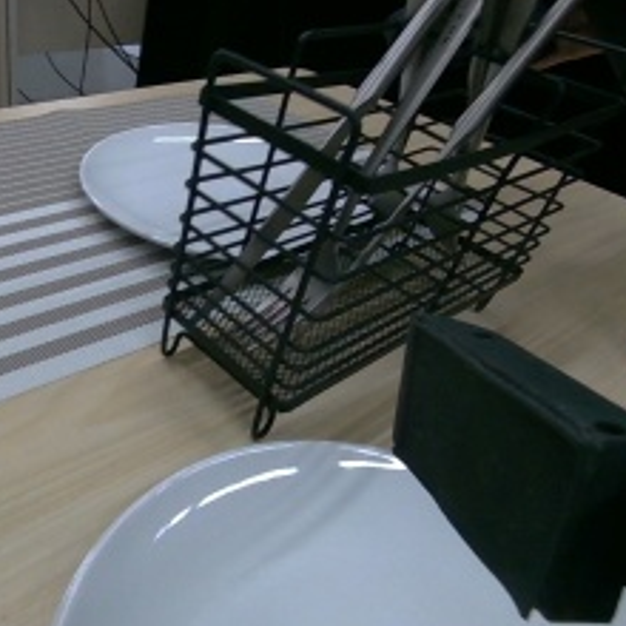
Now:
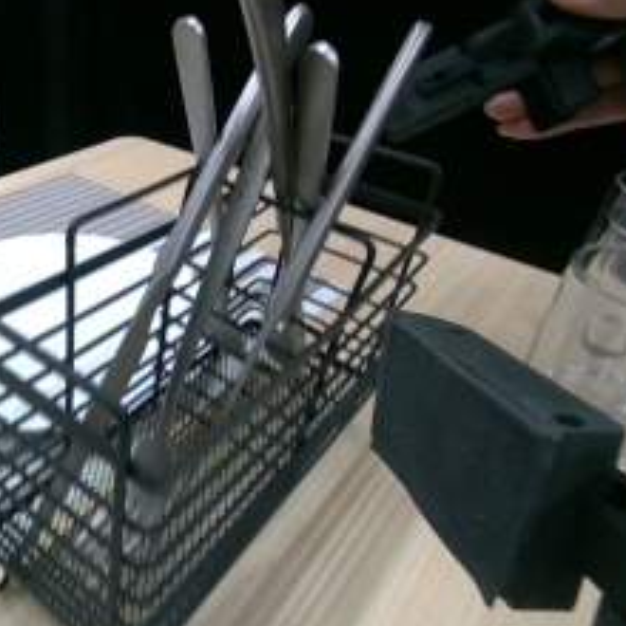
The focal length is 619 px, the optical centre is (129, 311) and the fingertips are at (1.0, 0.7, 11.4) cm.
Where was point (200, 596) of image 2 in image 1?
[342, 377]
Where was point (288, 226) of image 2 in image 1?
[482, 70]
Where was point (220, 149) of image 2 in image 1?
out of view
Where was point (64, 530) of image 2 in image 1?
[232, 311]
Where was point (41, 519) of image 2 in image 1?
[213, 301]
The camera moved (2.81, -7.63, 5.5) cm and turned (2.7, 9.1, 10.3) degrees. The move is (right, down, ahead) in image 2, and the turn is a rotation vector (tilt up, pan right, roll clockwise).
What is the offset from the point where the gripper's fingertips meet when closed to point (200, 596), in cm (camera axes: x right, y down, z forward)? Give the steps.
Same point in image 1: (342, 377)
Lens distortion: small
With the camera's turn undone = (342, 377) rotated by (-2.7, -9.1, -10.3) degrees = (249, 374)
Shift in y = 374 - 596 = -222 px
Pixels from centre = 374 - 311 = 63 px
Depth = (focal length * move down - pixels from centre * move ahead) / shift = (619 * (-7.63) - 63 * 5.5) / (-222) = (-4722.97 - 346.5) / (-222) = -5069.47 / (-222) = 22.8 cm
Right of the camera = (x - centre x) * depth / focal length = (200 - 129) * 22.8 / 619 = 2.6 cm
Down from the camera = (y - centre y) * depth / focal length = (596 - 311) * 22.8 / 619 = 10.5 cm
Offset = (right, down, depth) - fingertips = (2.6, 10.5, 22.8) - (1.0, 0.7, 11.4) = (1.6, 9.8, 11.4) cm
If I closed now, would that point be between the fingertips? no
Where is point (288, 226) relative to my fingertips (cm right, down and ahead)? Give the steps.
Same point in image 1: (482, 70)
Lens distortion: small
With the camera's turn undone = (482, 70) rotated by (-2.7, -9.1, -10.3) degrees = (316, 72)
Shift in y = 72 - 226 = -154 px
Pixels from centre = 72 - 311 = -239 px
Depth = (focal length * move down - pixels from centre * move ahead) / shift = (619 * (-7.63) - (-239) * 5.5) / (-154) = (-4722.97 - (-1314.5)) / (-154) = -3408.47 / (-154) = 22.1 cm
Right of the camera = (x - centre x) * depth / focal length = (288 - 129) * 22.1 / 619 = 5.7 cm
Down from the camera = (y - centre y) * depth / focal length = (226 - 311) * 22.1 / 619 = -3.0 cm
Offset = (right, down, depth) - fingertips = (5.7, -3.0, 22.1) - (1.0, 0.7, 11.4) = (4.7, -3.7, 10.7) cm
If I closed now, would that point be between the fingertips? no
